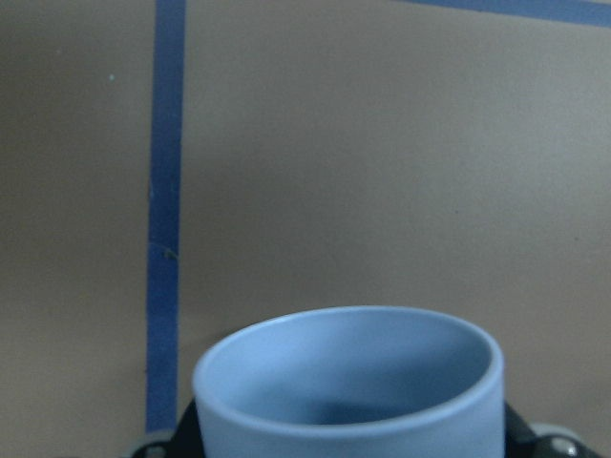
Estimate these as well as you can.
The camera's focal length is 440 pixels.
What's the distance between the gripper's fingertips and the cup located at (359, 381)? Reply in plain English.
Approximately 0.3 inches.

